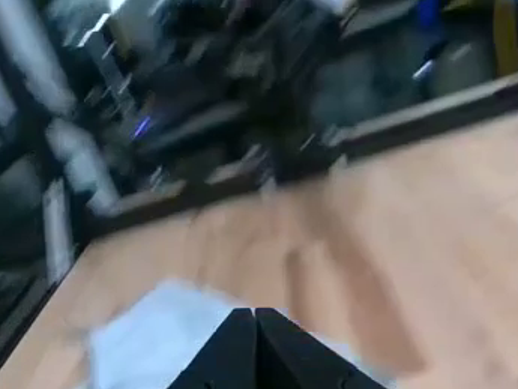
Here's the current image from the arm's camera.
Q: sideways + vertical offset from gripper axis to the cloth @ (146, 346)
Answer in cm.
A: Go 7.4 centimetres left and 18.9 centimetres down.
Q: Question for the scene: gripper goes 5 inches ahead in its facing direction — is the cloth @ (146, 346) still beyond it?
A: Yes.
